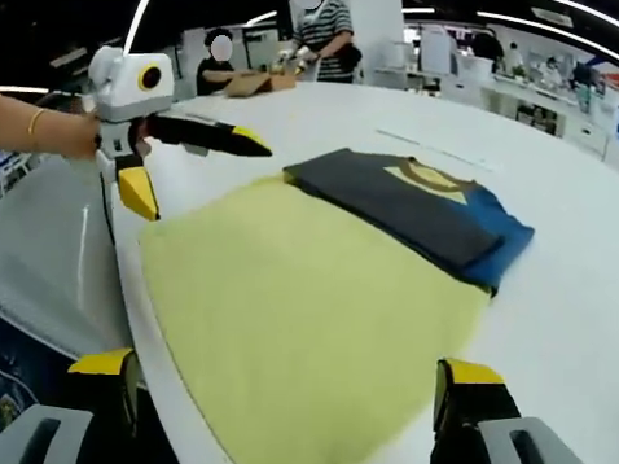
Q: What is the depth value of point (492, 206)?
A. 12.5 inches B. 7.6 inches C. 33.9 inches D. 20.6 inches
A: A.
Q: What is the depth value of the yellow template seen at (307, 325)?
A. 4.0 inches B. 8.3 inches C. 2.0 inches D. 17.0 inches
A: B.
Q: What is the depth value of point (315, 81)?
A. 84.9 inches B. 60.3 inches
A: B.
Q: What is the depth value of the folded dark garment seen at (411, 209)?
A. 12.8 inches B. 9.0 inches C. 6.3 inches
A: A.
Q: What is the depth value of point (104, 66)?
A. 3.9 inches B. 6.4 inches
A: B.
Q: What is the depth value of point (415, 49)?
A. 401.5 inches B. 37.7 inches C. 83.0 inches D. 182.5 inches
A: C.
